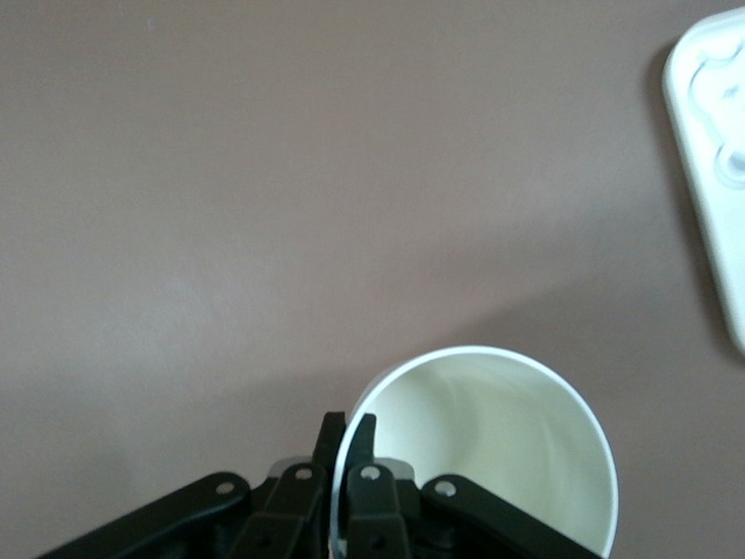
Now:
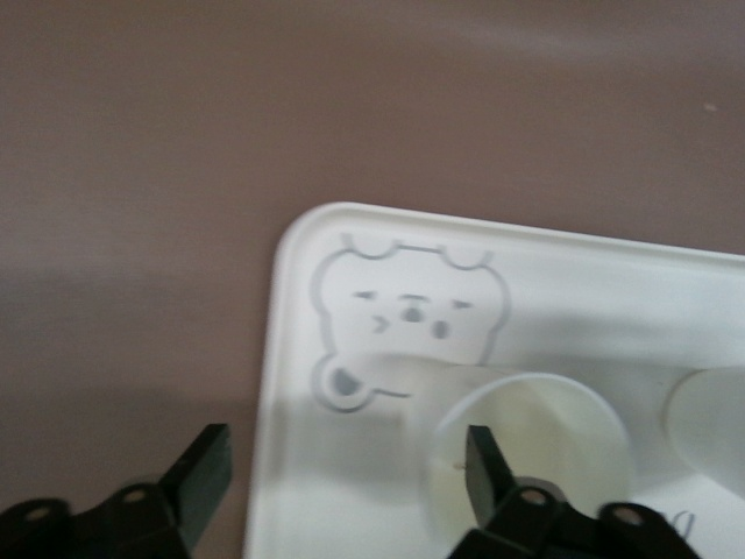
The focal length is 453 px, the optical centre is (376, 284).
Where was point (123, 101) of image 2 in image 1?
[501, 27]
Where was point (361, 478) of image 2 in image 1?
out of view
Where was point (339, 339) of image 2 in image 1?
[723, 132]
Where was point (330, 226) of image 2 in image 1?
[685, 52]
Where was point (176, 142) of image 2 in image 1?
[547, 41]
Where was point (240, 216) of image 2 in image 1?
[612, 74]
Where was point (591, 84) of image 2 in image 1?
out of view
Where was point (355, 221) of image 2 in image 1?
[702, 41]
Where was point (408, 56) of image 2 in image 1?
out of view
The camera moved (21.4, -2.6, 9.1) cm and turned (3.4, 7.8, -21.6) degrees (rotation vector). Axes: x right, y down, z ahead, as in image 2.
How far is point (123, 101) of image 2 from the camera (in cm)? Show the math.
Match in image 1: (501, 27)
Lens distortion: small
Corrected for the turn = (501, 27) rotated by (-3.4, -7.8, 21.6) degrees = (510, 118)
Shift in x = 510 - 123 = 387 px
Pixels from centre = 510 - 376 = 134 px
Depth = (focal length * move right - pixels from centre * move ahead) / shift = (453 * 21.4 - 134 * 9.1) / 387 = (9694.2 - 1219.4) / 387 = 8474.8 / 387 = 21.9 cm
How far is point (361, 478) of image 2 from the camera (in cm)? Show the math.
Match in image 1: out of view, so can't triangulate
Estimated depth ≈ 22.3 cm
